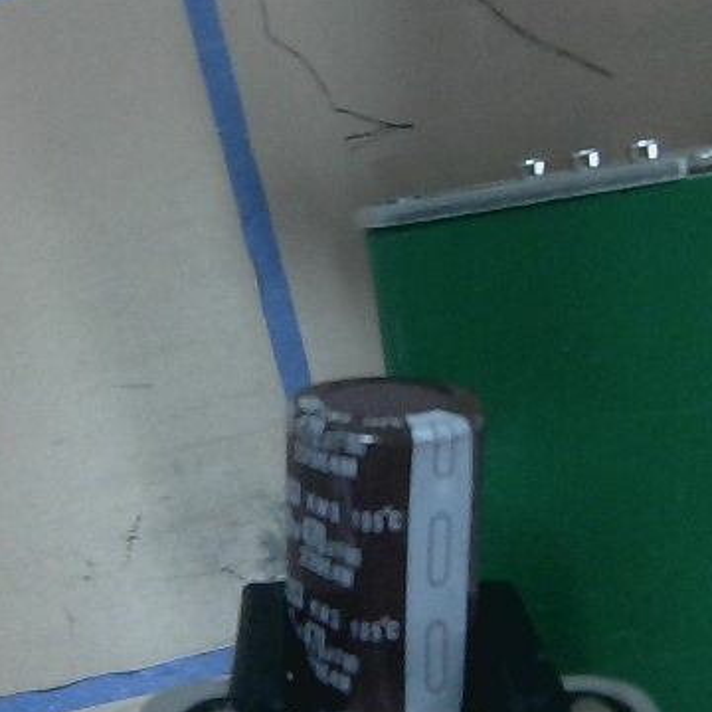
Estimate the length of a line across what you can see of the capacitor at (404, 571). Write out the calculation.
Physical span ≈ 2.9 cm
Endpoints: (287, 566), (474, 574)
Span in pixels = √((474 − 287)² + (574 − 566)²) = 187 px
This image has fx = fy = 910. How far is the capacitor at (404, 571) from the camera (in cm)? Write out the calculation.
Depth = focal length × physical span ÷ span in pixels = 910 × 2.9 ÷ 187 = 14.1 cm
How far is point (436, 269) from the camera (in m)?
0.232
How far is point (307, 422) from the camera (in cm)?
13.7
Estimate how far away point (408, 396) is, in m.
0.141
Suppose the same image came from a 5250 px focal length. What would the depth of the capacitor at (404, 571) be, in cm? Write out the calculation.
Depth = focal length × physical span ÷ span in pixels = 5250 × 2.9 ÷ 187 = 81.4 cm
